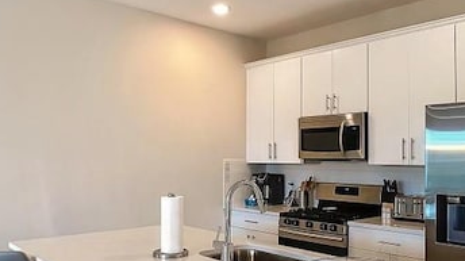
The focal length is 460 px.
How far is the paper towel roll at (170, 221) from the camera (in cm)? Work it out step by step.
Endpoints: (172, 194), (171, 254)
Actual size ≈ 29.9 cm
Size in the image = sqrt((172 - 171)^2 + (254 - 194)^2) = 60 px
Distance from the camera = focal length * actual size / size in the image = 460 * 29.9 / 60 = 229.2 cm
